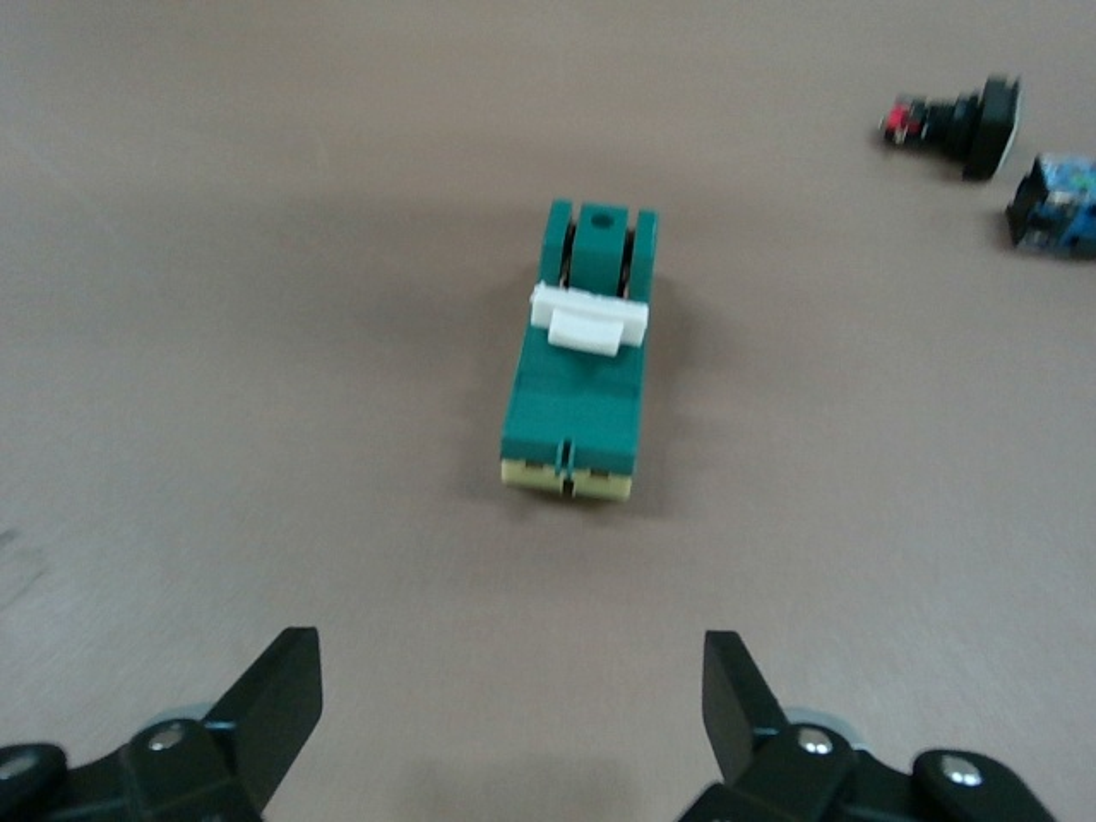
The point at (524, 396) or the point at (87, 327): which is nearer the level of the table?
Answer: point at (87, 327)
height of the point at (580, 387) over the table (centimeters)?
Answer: 3.0
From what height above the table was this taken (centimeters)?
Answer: 19.7
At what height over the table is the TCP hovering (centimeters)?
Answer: 2.8
